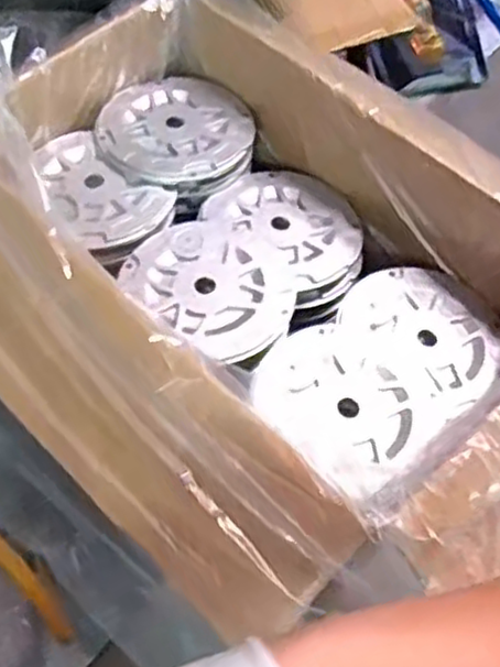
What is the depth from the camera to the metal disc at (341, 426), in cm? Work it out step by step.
Edges: (272, 347), (398, 473)
True size across the line of sight ≈ 12.8 cm
Apparent size = √((398 − 272)² + (473 − 347)²) = 178 px
Focal length ≈ 750 px
Depth = focal length × true size ÷ apparent size = 750 × 12.8 ÷ 178 = 53.9 cm
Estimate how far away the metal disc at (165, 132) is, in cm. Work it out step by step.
Edges: (93, 132), (256, 132)
True size across the line of sight ≈ 14.6 cm
Apparent size = 256 − 93 = 163 px
Depth = focal length × true size ÷ apparent size = 750 × 14.6 ÷ 163 = 67.2 cm
